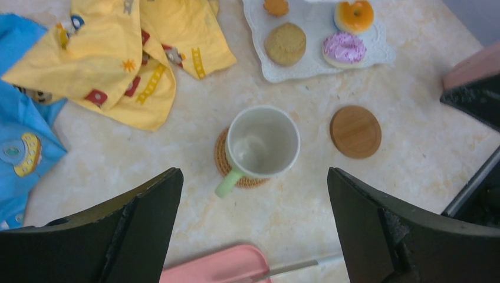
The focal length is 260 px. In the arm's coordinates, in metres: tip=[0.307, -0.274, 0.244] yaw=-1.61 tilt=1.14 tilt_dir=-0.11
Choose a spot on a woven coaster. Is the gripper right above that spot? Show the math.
Woven coaster: pixel (247, 185)
Spot straight below the gripper: (228, 195)
Offset right in the image ~ 0.026 m
Offset up in the image ~ 0.015 m
Image right, in the arm's axes = (cos(yaw), sin(yaw)) = (cos(-1.61), sin(-1.61)) = (-0.039, -0.999)
Image up, in the arm's axes = (-sin(yaw), cos(yaw)) = (0.999, -0.039)
Move = offset right * image right + offset up * image up = 0.026 * (-0.039, -0.999) + 0.015 * (0.999, -0.039) = (0.014, -0.027) m
New position = tip + move = (0.307, -0.274) + (0.014, -0.027) = (0.321, -0.301) m
Distance to move = sqrt(0.014**2 + (-0.027)**2) = 0.030 m
Lined up (within 0.02 m)? 0.030 >= 0.02, so no
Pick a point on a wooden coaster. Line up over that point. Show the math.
Wooden coaster: pixel (355, 126)
Spot straight below the gripper: (228, 195)
Offset right in the image ~ 0.204 m
Offset up in the image ~ 0.114 m
Image right, in the arm's axes = (cos(yaw), sin(yaw)) = (cos(-1.61), sin(-1.61)) = (-0.039, -0.999)
Image up, in the arm's axes = (-sin(yaw), cos(yaw)) = (0.999, -0.039)
Move = offset right * image right + offset up * image up = 0.204 * (-0.039, -0.999) + 0.114 * (0.999, -0.039) = (0.106, -0.208) m
New position = tip + move = (0.307, -0.274) + (0.106, -0.208) = (0.413, -0.482) m
Distance to move = sqrt(0.106**2 + (-0.208)**2) = 0.233 m
Lined up before moving (within 0.02 m)? 0.233 >= 0.02, so no
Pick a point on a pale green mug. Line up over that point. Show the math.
Pale green mug: pixel (263, 140)
Spot straight below the gripper: (228, 195)
Offset right in the image ~ 0.047 m
Offset up in the image ~ 0.080 m
Image right, in the arm's axes = (cos(yaw), sin(yaw)) = (cos(-1.61), sin(-1.61)) = (-0.039, -0.999)
Image up, in the arm's axes = (-sin(yaw), cos(yaw)) = (0.999, -0.039)
Move = offset right * image right + offset up * image up = 0.047 * (-0.039, -0.999) + 0.080 * (0.999, -0.039) = (0.078, -0.050) m
New position = tip + move = (0.307, -0.274) + (0.078, -0.050) = (0.385, -0.324) m
Distance to move = sqrt(0.078**2 + (-0.050)**2) = 0.093 m
Lined up before moving (within 0.02 m)? 0.093 >= 0.02, so no
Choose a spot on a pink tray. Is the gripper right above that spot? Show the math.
Pink tray: pixel (236, 263)
Spot straight below the gripper: (228, 195)
Offset right in the image ~ 0.014 m
Offset up in the image ~ -0.091 m
Image right, in the arm's axes = (cos(yaw), sin(yaw)) = (cos(-1.61), sin(-1.61)) = (-0.039, -0.999)
Image up, in the arm's axes = (-sin(yaw), cos(yaw)) = (0.999, -0.039)
Move = offset right * image right + offset up * image up = 0.014 * (-0.039, -0.999) + (-0.091) * (0.999, -0.039) = (-0.091, -0.010) m
New position = tip + move = (0.307, -0.274) + (-0.091, -0.010) = (0.216, -0.284) m
Distance to move = sqrt((-0.091)**2 + (-0.010)**2) = 0.092 m
Lined up (within 0.02 m)? 0.092 >= 0.02, so no
